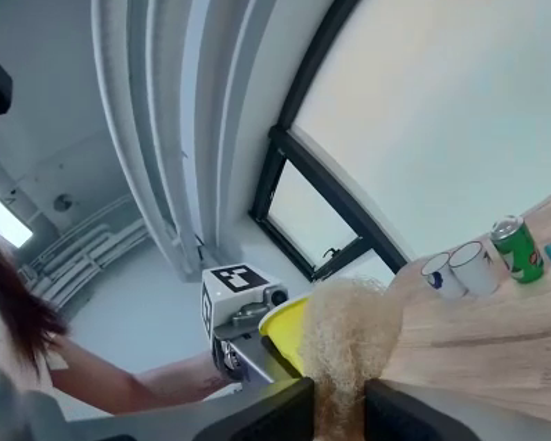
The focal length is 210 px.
I need to know: is the tan scrubber at (345,333) nearer the camera than the surface at (291,286) is? Return a boolean. Answer: True
I need to know: is the surface at (511,380) nearer the camera than the surface at (242,194) is? Return a boolean. Answer: True
I need to know: is the surface at (168,183) nearer the camera than the surface at (398,377) is? Return a boolean. Answer: False
I need to know: is the surface at (191,293) nearer the camera than the surface at (497,175) is? Return a boolean. Answer: False
Can you measure the tan scrubber at (345,333) to the surface at (242,194) in cm? Round it. Answer: 167 centimeters.
